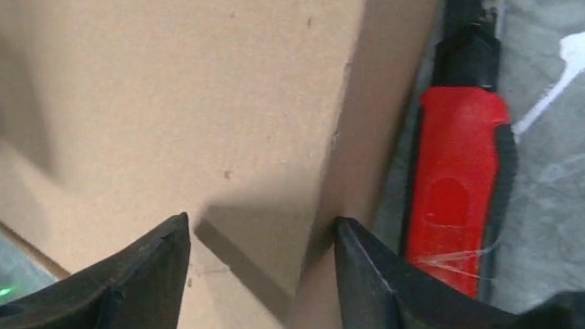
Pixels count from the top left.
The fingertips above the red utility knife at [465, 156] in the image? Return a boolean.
False
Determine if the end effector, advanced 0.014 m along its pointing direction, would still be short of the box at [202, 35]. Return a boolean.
True
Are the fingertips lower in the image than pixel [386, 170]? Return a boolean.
True
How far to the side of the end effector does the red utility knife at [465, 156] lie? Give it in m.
0.063 m right
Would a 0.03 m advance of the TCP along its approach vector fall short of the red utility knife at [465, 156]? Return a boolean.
False
